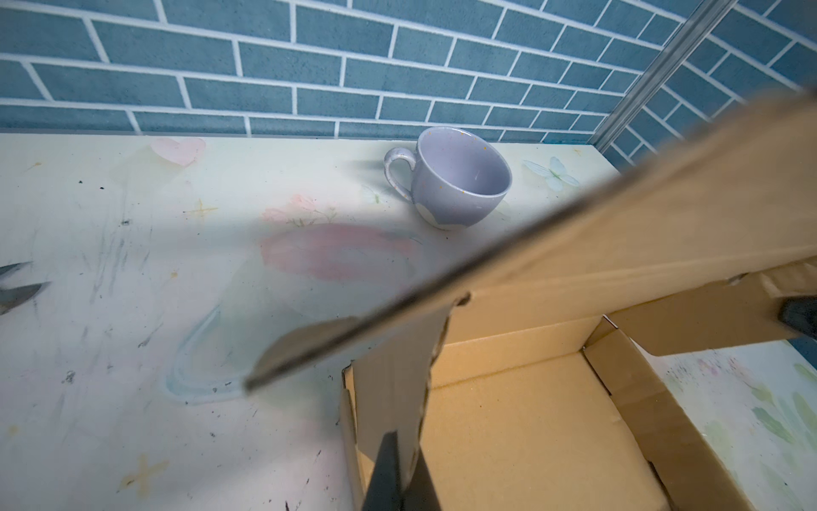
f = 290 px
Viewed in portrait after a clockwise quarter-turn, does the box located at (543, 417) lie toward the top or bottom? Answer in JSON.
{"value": "bottom"}
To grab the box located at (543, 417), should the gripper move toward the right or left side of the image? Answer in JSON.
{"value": "right"}
